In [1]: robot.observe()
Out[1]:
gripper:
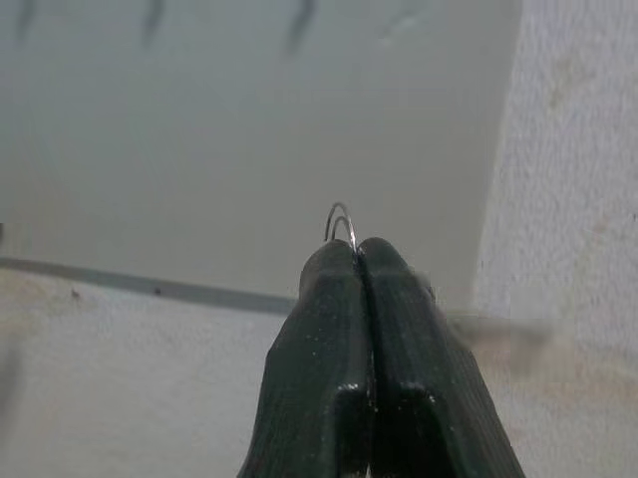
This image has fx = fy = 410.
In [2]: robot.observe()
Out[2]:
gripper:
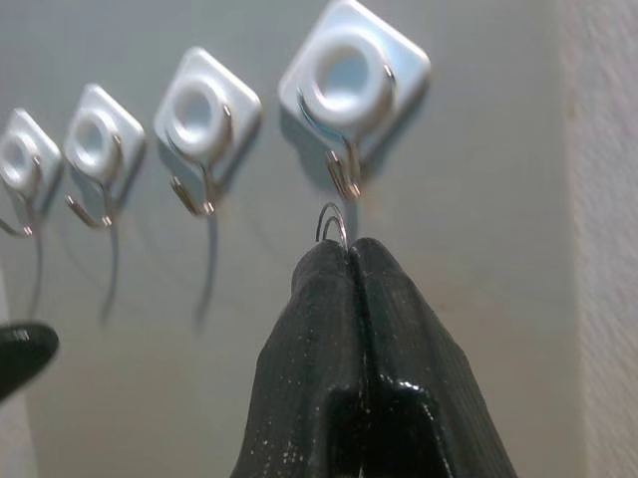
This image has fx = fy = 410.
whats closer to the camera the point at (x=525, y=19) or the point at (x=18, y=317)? the point at (x=525, y=19)
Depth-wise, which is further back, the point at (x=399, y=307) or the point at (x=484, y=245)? the point at (x=484, y=245)
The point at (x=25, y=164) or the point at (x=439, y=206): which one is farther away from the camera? the point at (x=25, y=164)
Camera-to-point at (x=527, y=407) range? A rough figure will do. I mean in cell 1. 176 mm
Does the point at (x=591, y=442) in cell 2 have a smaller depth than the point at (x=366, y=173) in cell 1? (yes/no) yes
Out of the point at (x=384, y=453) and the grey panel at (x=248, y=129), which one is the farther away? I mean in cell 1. the grey panel at (x=248, y=129)
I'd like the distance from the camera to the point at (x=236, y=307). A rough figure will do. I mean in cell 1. 193 mm
